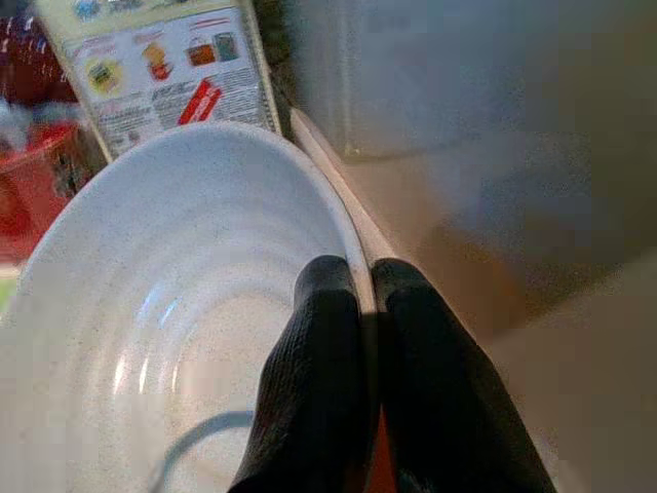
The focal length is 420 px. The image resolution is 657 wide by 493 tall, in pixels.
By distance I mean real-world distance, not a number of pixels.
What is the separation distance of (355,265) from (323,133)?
26.3 cm

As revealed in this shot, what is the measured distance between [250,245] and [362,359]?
9.9 centimetres

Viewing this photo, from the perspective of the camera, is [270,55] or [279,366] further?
[270,55]

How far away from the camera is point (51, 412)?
0.523 ft

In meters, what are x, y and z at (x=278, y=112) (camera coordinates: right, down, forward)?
(-0.043, -0.111, 0.357)

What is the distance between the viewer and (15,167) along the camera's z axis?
30.6 cm

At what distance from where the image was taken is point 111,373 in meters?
0.17

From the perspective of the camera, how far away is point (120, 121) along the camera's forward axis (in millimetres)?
317

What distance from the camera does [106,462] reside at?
0.501ft

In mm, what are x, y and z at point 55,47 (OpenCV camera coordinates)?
(-189, -134, 287)

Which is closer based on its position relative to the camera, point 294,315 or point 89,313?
point 294,315

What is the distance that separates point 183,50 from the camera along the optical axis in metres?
0.30

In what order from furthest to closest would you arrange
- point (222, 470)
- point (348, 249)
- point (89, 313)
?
point (89, 313) → point (222, 470) → point (348, 249)

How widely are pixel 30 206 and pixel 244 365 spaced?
27.7 cm

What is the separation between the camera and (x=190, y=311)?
0.17 m

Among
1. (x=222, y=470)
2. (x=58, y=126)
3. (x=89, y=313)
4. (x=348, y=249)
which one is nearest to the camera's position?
(x=348, y=249)

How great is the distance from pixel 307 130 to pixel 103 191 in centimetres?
24.1

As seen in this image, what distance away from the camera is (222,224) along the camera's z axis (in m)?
0.17

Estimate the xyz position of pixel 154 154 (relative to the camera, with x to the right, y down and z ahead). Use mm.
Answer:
(-65, -33, 155)

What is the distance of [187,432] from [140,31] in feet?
0.88

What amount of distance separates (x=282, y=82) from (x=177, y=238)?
241mm

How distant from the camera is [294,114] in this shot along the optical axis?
38.6cm

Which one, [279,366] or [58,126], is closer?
[279,366]
